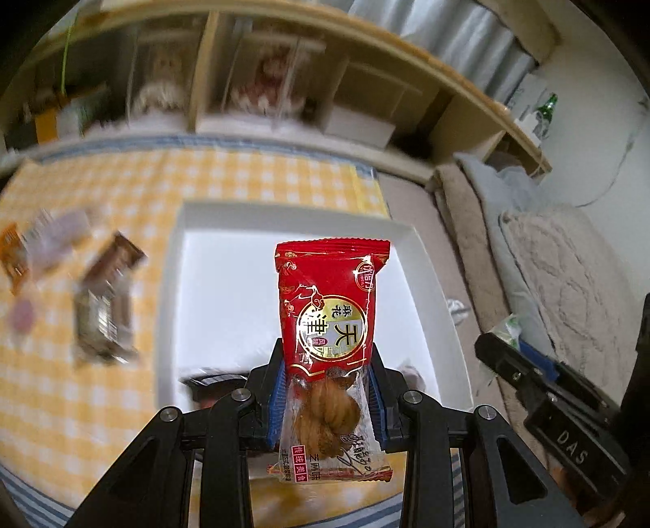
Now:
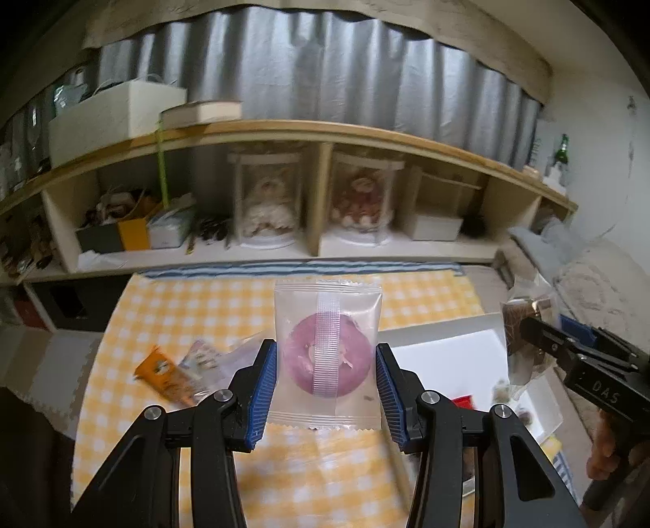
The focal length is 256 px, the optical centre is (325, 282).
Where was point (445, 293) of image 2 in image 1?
[335, 187]
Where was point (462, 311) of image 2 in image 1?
[353, 211]
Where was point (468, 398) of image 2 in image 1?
hidden
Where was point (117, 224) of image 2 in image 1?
[34, 119]
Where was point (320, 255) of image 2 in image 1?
[197, 130]
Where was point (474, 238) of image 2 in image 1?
[411, 156]
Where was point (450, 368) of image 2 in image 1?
hidden
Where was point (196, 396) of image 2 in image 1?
[19, 264]
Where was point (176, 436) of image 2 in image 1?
on the gripper
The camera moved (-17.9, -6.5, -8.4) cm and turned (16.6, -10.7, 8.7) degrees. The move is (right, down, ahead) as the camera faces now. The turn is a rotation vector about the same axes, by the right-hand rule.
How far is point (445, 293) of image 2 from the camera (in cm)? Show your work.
In image 1: (335, 187)
Lens distortion: too large to triangulate
Depth by eye: about 50.4 cm
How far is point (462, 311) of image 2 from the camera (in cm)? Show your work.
In image 1: (353, 211)
Lens distortion: too large to triangulate
Depth by eye: about 47.6 cm
